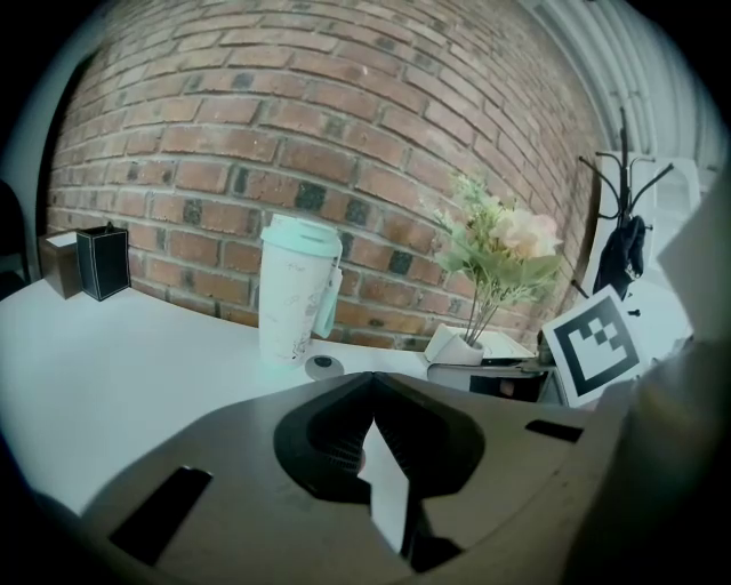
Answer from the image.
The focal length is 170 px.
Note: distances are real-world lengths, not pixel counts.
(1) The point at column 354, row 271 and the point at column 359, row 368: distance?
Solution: The distance of the point at column 354, row 271 from the point at column 359, row 368 is about 0.159 m.
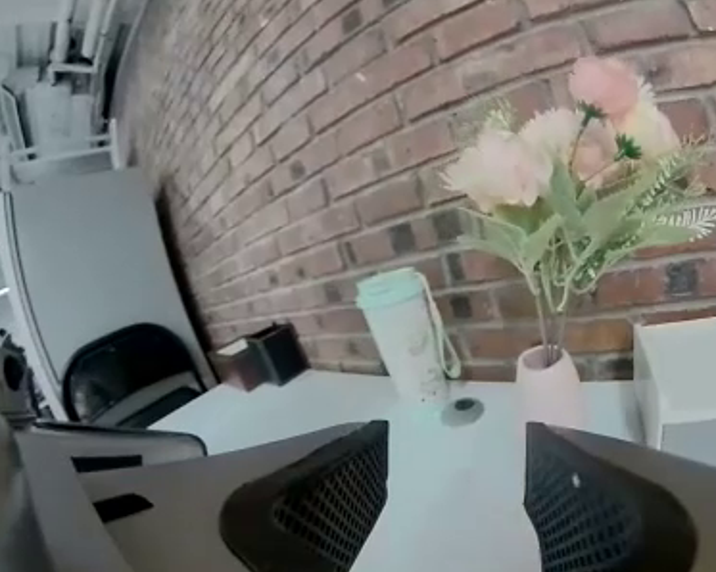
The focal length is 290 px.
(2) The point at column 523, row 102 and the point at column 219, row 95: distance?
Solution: The distance of the point at column 523, row 102 from the point at column 219, row 95 is about 0.702 m.
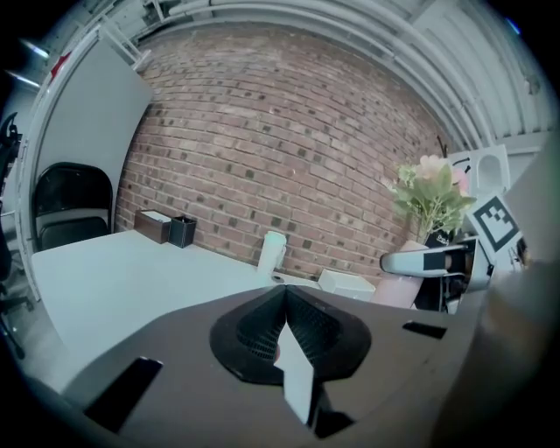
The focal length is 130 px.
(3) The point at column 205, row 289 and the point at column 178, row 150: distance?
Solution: The distance of the point at column 205, row 289 from the point at column 178, row 150 is about 0.649 m.
